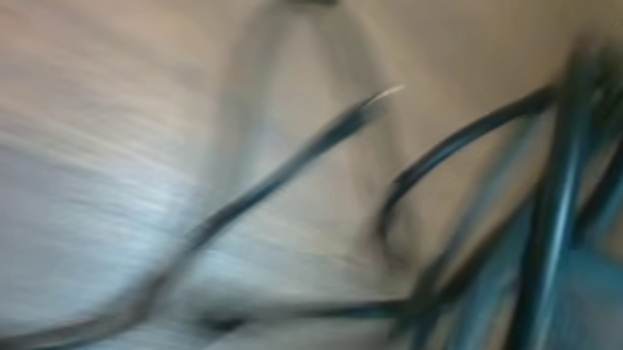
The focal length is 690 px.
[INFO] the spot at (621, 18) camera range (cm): 74.5
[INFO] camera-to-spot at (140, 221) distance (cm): 34.9
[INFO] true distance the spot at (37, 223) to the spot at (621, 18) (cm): 67.0
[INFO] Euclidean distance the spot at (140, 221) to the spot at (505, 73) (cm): 35.9
